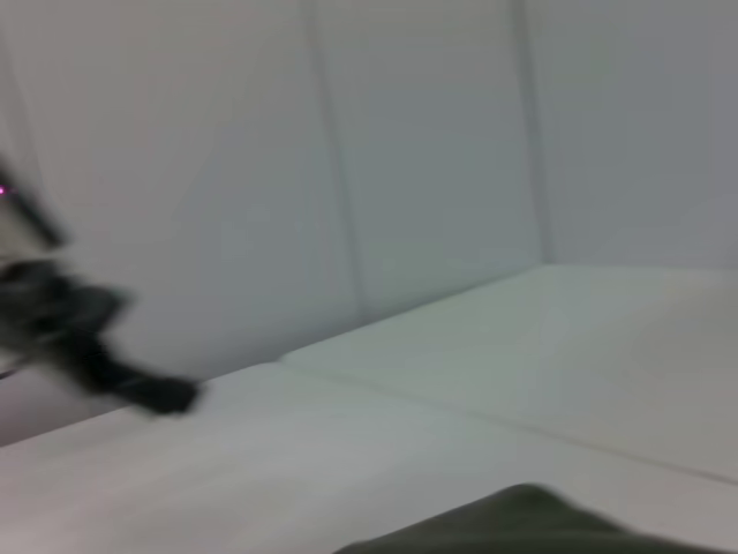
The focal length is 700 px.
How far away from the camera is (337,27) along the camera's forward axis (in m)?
1.000

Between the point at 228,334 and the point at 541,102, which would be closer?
the point at 228,334

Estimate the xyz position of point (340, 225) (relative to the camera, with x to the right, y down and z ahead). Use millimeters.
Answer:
(-53, -78, 1032)

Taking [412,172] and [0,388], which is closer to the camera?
[0,388]

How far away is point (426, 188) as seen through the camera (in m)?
1.118

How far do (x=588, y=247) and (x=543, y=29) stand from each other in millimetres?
369

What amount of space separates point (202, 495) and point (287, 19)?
661 millimetres

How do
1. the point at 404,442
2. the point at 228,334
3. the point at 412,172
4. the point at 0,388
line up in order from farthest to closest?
the point at 412,172 > the point at 228,334 > the point at 0,388 > the point at 404,442

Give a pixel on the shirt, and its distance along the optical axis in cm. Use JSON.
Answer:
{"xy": [531, 525], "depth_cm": 43.3}

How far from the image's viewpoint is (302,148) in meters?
0.982

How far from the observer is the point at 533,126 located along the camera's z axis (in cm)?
120.7

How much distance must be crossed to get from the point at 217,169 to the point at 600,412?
57.0 centimetres

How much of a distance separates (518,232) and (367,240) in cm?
32.3

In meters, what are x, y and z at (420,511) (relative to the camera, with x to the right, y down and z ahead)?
(0.029, 0.157, 0.470)

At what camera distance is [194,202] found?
0.897 m

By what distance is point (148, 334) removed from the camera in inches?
34.40

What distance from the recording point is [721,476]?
456 mm

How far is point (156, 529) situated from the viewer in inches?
19.90
